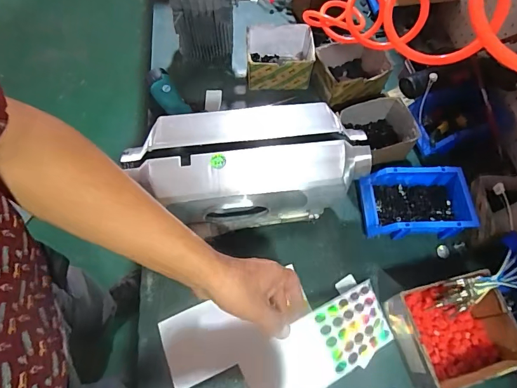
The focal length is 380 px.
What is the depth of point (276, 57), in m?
0.82
